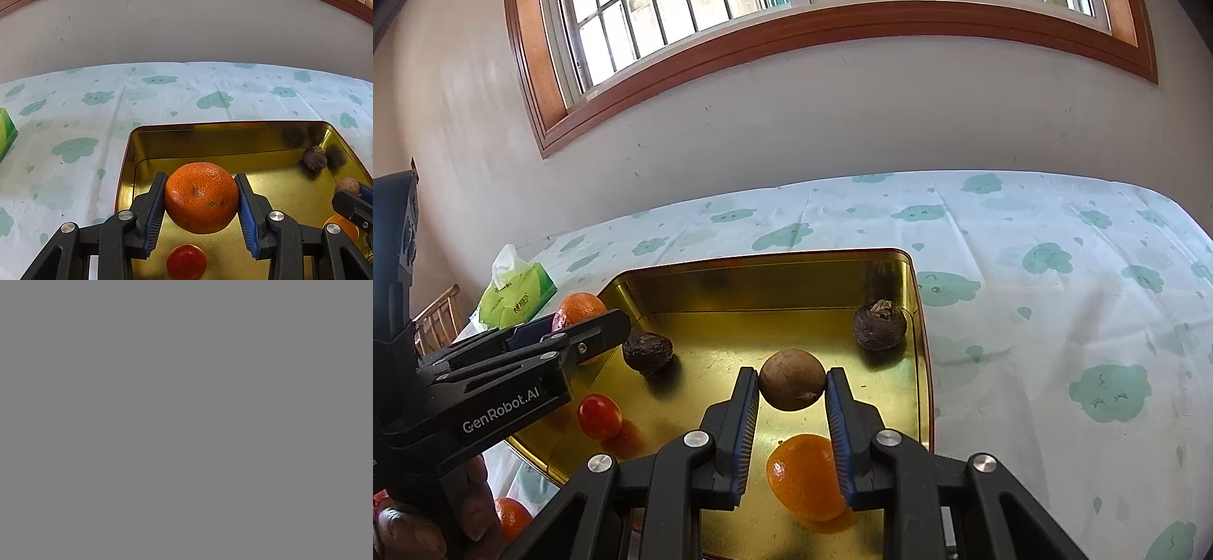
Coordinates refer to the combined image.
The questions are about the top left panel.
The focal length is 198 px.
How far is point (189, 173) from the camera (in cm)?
10.2
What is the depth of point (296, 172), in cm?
21.6
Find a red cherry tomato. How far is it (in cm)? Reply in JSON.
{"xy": [186, 263], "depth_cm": 11.3}
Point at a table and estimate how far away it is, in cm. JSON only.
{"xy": [166, 89], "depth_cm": 34.7}
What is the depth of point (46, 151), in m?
0.210
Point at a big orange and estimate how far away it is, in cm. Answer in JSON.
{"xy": [200, 197], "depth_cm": 9.3}
